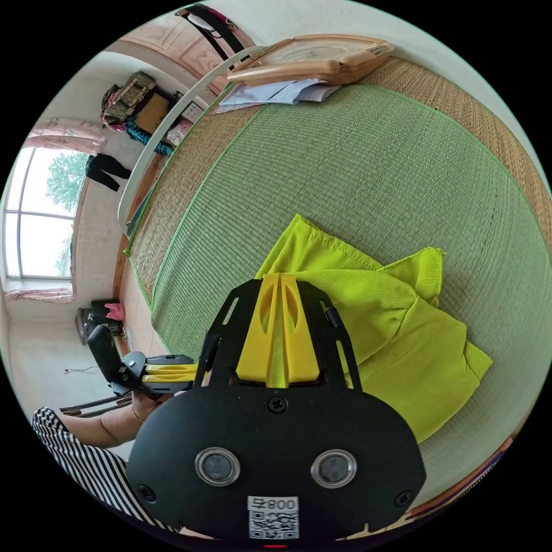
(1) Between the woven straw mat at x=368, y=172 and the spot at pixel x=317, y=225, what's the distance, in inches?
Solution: 5.8 in
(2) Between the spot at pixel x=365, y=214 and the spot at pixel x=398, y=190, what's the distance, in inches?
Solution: 3.3 in
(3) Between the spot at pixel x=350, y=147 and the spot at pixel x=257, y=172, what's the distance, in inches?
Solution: 8.5 in
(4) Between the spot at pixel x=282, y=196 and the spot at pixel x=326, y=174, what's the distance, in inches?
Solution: 4.0 in
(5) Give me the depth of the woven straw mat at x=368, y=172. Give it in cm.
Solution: 22.8 cm
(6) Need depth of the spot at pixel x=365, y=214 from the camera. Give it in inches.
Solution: 9.3 in
